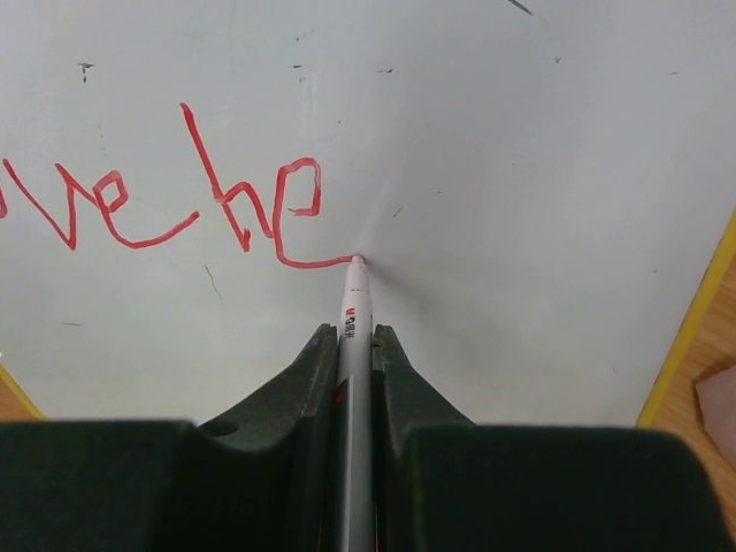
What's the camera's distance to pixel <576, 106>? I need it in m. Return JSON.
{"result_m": 0.138}

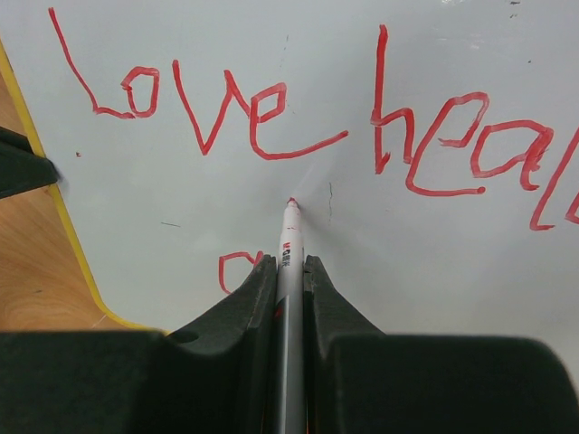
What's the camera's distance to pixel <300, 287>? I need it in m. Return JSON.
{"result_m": 0.119}

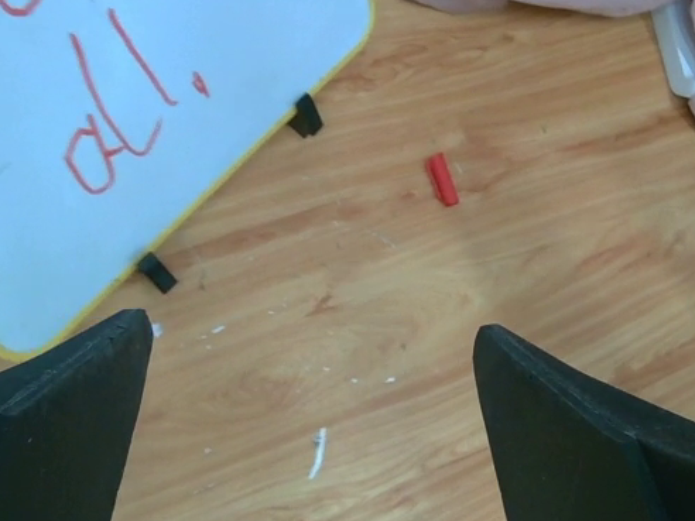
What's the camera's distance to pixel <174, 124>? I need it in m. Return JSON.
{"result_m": 0.355}

